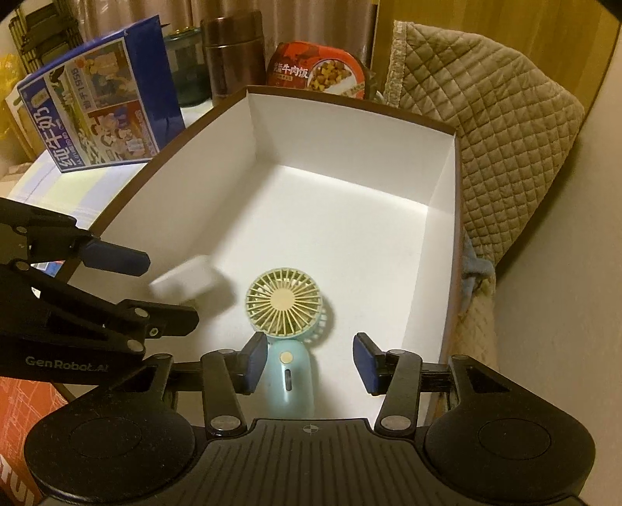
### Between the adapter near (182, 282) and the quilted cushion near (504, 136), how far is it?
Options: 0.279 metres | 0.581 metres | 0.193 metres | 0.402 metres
0.581 metres

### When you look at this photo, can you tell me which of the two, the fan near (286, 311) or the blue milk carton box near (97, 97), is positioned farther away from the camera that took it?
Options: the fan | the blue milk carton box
the blue milk carton box

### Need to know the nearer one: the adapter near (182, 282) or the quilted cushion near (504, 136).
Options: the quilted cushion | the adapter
the adapter

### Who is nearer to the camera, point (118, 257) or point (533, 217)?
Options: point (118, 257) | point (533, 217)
point (118, 257)

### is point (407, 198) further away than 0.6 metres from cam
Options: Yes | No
No

